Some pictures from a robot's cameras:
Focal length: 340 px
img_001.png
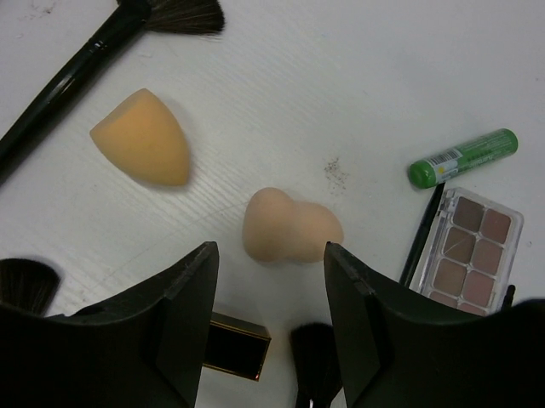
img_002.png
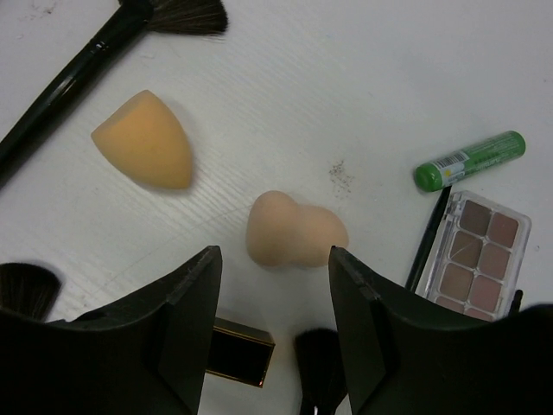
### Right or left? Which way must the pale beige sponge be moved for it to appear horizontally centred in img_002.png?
right

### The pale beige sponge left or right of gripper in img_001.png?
left

